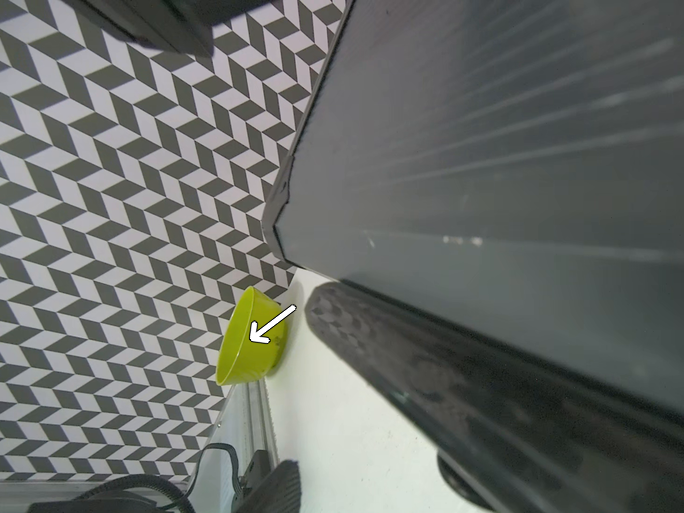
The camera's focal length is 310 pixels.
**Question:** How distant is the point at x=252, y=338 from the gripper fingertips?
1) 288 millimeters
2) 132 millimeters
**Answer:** 1

